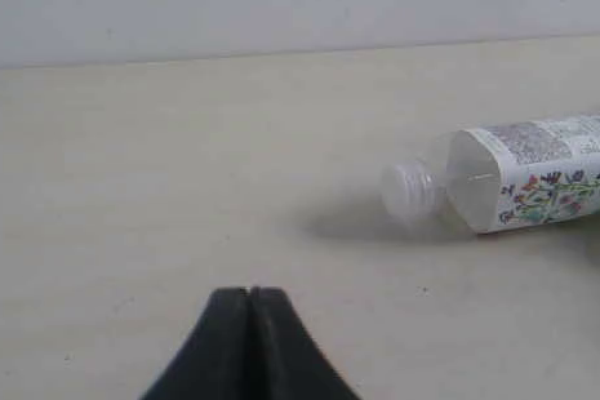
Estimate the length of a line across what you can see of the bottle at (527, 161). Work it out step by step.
Physical size ≈ 6.4 cm
Edge pixels: (518, 123), (542, 224)
Apparent size = √((542 - 518)² + (224 - 123)²) = 104 px
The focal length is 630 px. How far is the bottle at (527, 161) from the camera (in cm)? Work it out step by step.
Distance from the camera = focal length × physical size / apparent size = 630 × 6.4 / 104 = 38.8 cm
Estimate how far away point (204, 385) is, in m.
0.082
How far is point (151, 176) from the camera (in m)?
0.482
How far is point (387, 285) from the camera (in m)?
0.376
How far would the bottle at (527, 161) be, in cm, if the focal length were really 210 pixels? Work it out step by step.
Distance from the camera = focal length × physical size / apparent size = 210 × 6.4 / 104 = 12.9 cm
